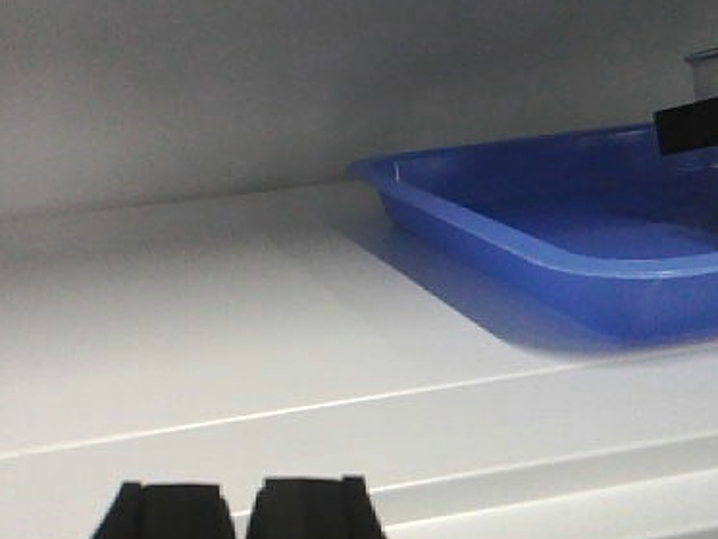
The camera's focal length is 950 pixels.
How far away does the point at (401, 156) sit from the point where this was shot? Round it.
The estimated depth of the point at (401, 156) from the camera is 53 centimeters.
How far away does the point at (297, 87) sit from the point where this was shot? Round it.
The estimated depth of the point at (297, 87) from the camera is 63 centimeters.
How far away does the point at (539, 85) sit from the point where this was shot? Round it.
The estimated depth of the point at (539, 85) from the camera is 68 centimeters.
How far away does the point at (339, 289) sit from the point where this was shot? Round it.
The estimated depth of the point at (339, 289) from the camera is 40 centimeters.
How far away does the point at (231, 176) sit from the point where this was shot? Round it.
The estimated depth of the point at (231, 176) from the camera is 63 centimeters.
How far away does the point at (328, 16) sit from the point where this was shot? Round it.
The estimated depth of the point at (328, 16) from the camera is 62 centimeters.
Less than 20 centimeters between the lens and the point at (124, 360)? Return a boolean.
false
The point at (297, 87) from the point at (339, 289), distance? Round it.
Between the point at (297, 87) and the point at (339, 289), the distance is 26 centimeters.
